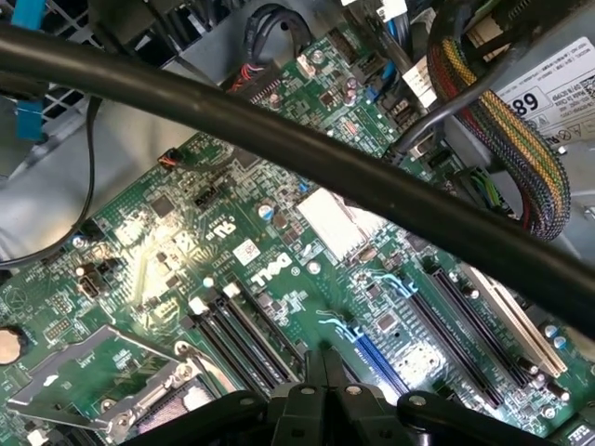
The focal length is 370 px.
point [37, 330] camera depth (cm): 22
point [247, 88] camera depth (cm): 22
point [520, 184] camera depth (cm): 15
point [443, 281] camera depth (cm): 22
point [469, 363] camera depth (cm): 22
